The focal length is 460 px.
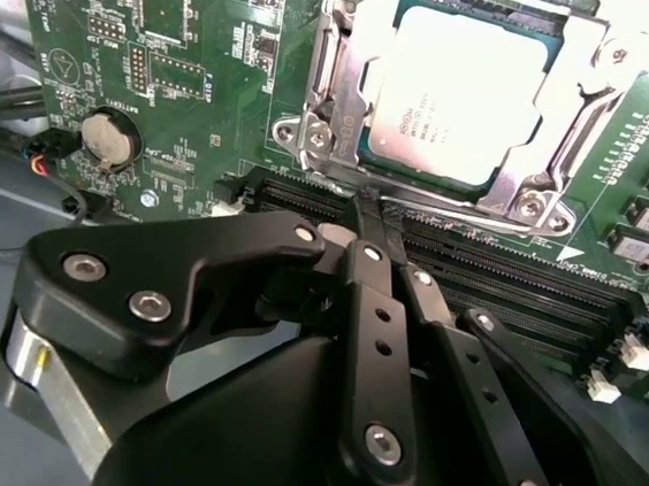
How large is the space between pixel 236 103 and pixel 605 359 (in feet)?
0.507

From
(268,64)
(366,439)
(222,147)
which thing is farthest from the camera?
(222,147)

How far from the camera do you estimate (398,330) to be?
9.0 centimetres

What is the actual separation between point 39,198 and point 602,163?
0.217 meters

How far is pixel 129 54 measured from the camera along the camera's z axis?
0.509ft

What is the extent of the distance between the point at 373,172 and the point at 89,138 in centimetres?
10.7

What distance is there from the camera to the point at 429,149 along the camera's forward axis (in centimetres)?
13.5

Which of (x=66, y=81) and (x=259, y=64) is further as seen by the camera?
(x=66, y=81)

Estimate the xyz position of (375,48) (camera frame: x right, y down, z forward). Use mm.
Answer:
(14, -53, 125)

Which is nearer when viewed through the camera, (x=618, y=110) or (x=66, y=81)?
(x=618, y=110)

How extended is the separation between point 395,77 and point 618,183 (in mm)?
74

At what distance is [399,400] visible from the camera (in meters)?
0.072

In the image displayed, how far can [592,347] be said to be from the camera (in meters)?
0.161

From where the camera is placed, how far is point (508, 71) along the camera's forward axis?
0.118m

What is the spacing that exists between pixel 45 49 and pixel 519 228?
0.175m

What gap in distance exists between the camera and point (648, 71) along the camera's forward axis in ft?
0.378

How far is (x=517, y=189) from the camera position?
0.446 ft

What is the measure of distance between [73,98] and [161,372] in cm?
14.2

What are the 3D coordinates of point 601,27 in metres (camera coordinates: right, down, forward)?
(0.067, -0.053, 0.109)

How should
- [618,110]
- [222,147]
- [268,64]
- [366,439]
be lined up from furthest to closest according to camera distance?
[222,147] > [268,64] > [618,110] > [366,439]

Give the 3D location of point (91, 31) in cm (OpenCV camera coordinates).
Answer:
(-7.8, -7.1, 15.4)

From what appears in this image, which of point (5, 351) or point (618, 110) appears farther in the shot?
point (618, 110)

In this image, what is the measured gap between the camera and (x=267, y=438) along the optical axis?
0.211 ft
